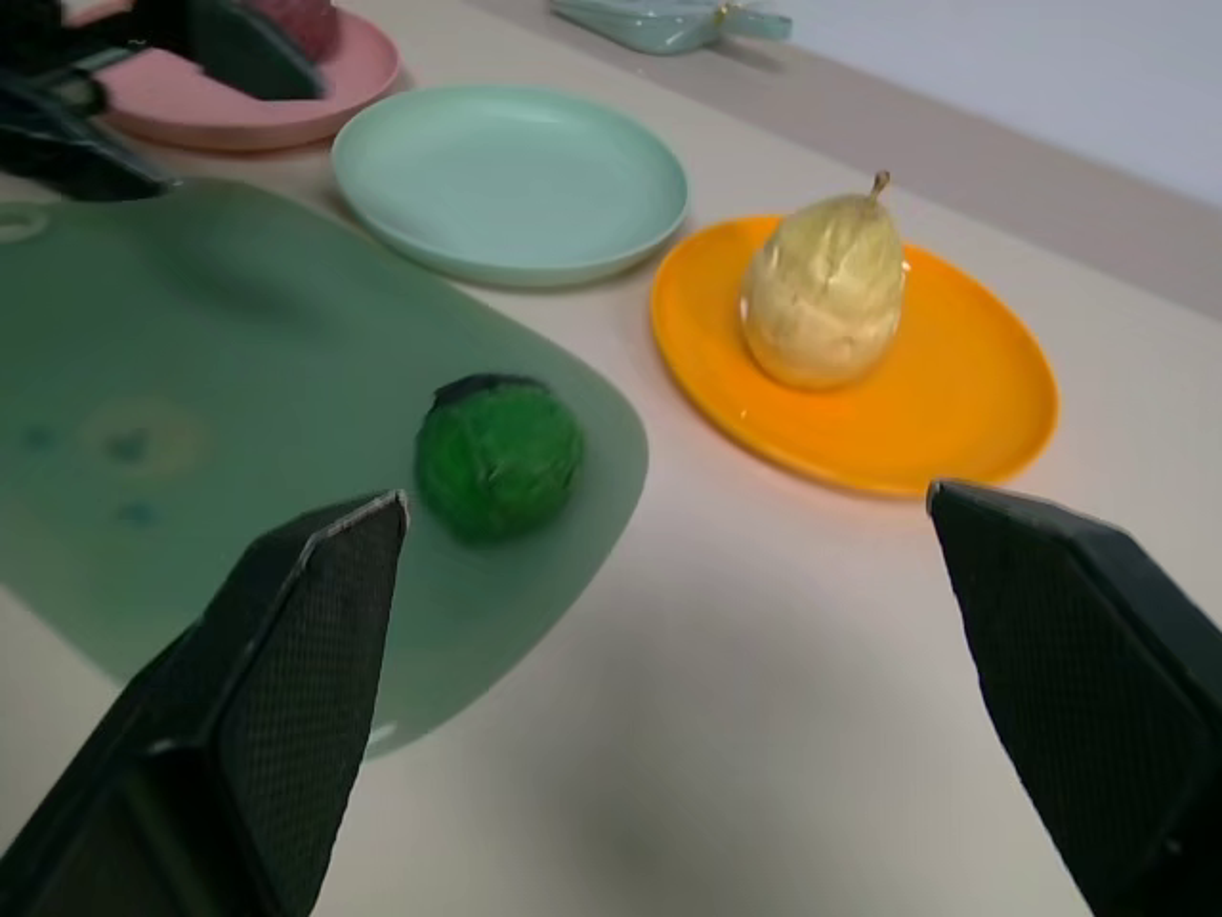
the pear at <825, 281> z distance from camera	0.30 m.
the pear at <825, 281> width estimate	0.07 m.
